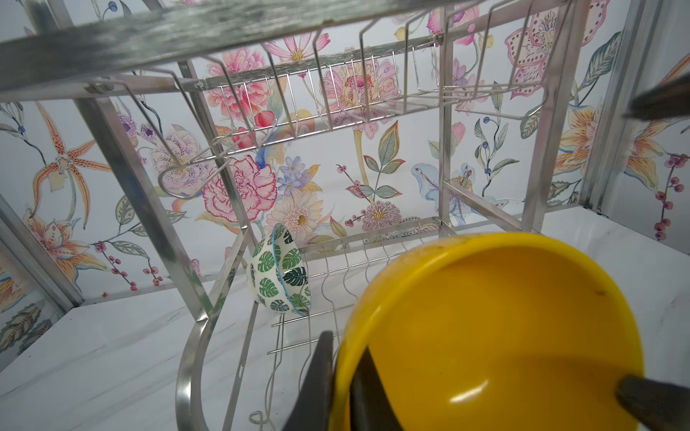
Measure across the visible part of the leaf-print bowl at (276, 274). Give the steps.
Actual size ≈ 9.2 cm
Opposite edges: (261, 239), (295, 313)
Size in the image = sqrt((295 - 261)^2 + (313 - 239)^2) = 81 px
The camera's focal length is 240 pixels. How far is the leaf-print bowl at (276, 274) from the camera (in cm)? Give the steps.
Distance = focal length * actual size / size in the image = 240 * 9.2 / 81 = 27.3 cm
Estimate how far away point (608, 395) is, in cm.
8.8
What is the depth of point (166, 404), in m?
0.309
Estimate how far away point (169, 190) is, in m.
0.496
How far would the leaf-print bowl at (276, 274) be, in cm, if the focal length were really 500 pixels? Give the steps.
Distance = focal length * actual size / size in the image = 500 * 9.2 / 81 = 56.8 cm
